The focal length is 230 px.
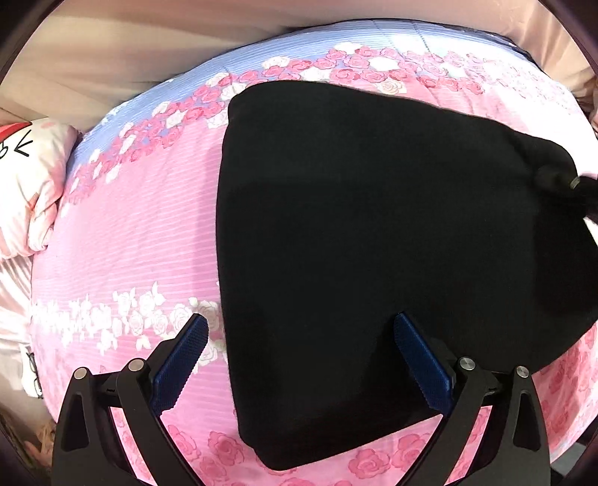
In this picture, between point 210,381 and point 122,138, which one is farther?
point 122,138

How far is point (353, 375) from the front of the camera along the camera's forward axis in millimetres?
106

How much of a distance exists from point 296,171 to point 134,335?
20.8 cm

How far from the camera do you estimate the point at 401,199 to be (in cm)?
12.3

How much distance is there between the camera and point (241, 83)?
23.9 centimetres

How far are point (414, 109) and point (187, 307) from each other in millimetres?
238

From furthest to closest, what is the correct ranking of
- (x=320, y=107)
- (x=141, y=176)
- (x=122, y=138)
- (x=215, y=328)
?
(x=122, y=138)
(x=141, y=176)
(x=215, y=328)
(x=320, y=107)

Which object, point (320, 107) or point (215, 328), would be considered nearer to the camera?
point (320, 107)

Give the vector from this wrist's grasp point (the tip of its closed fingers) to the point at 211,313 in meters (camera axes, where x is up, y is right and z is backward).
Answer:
(-0.013, -0.068, -0.032)

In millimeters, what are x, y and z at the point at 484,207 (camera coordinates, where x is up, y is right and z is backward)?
(29, 125, -119)

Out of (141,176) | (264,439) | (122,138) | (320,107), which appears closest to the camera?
(264,439)

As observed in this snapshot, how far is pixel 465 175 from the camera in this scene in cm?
12.5

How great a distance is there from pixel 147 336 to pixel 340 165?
21.2cm

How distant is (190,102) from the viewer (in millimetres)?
253

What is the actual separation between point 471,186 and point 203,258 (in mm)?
210

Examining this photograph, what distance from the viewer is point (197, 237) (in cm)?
18.3

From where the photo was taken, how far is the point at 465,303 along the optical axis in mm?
108

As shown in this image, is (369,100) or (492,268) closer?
(492,268)

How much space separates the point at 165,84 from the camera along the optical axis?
0.301 meters

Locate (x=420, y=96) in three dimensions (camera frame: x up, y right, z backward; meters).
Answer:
(0.166, 0.129, -0.183)

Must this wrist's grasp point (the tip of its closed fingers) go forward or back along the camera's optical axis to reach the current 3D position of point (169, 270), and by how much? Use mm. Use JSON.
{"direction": "forward", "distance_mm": 50}

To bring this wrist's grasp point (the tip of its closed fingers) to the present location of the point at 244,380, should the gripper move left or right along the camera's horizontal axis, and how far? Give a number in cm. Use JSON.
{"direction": "left", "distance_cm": 3.0}

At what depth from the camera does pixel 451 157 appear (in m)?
0.127

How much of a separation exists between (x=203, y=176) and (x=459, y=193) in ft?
0.711

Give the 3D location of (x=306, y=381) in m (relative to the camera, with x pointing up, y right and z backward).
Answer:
(-0.069, 0.003, -0.107)

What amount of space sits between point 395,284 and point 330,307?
0.120 ft

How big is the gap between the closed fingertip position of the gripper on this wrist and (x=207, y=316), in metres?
0.080
